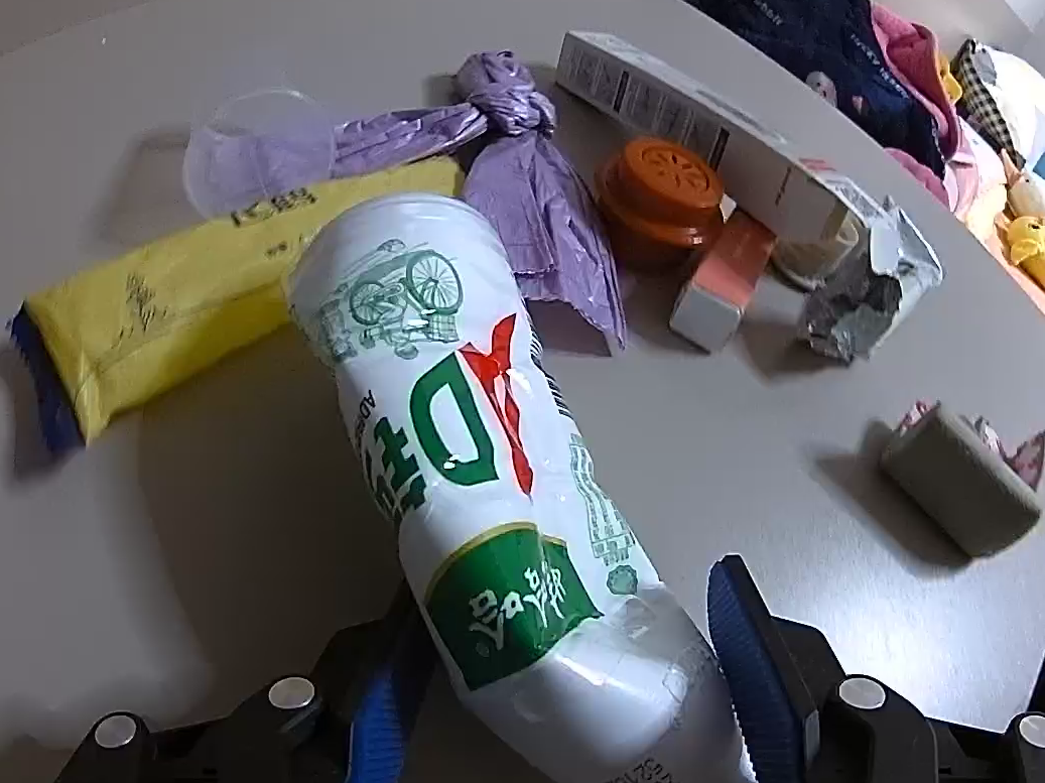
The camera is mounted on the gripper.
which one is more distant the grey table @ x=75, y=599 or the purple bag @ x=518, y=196 purple bag
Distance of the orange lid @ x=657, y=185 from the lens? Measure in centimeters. 18
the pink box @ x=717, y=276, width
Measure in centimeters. 2
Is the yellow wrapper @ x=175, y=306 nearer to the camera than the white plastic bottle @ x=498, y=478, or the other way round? white plastic bottle
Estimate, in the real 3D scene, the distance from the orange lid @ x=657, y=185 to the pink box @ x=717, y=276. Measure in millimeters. 33
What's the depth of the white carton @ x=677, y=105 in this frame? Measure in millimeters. 210
